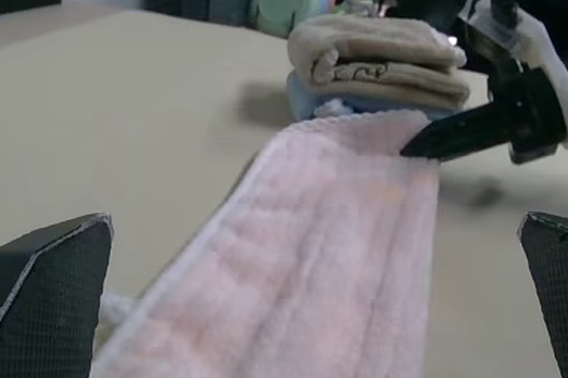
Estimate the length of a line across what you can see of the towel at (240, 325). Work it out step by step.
Real span ≈ 12.5 cm
Edges: (130, 316), (424, 340)
Span in pixels = sqrt((424 - 130)^2 + (340 - 316)^2) = 295 px
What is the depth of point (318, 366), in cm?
22.9
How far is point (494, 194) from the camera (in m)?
0.422
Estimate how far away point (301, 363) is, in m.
0.229
